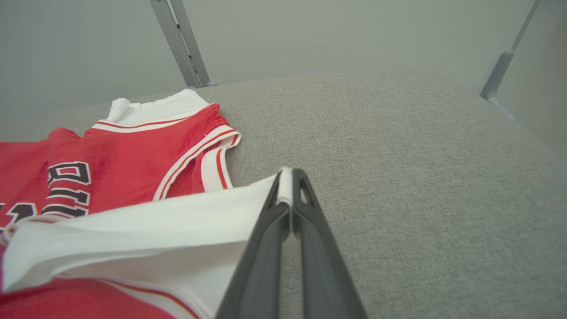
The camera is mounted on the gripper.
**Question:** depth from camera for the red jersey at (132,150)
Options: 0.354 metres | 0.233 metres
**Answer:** 0.233 metres

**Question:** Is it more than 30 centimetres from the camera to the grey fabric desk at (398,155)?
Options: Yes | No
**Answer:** No

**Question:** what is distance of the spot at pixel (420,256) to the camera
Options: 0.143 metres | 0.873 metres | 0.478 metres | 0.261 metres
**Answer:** 0.143 metres

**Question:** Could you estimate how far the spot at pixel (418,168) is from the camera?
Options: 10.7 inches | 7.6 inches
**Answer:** 7.6 inches

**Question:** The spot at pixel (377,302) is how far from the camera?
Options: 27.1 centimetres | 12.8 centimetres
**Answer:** 12.8 centimetres

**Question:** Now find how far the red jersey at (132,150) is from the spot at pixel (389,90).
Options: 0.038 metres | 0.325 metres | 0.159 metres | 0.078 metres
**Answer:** 0.325 metres

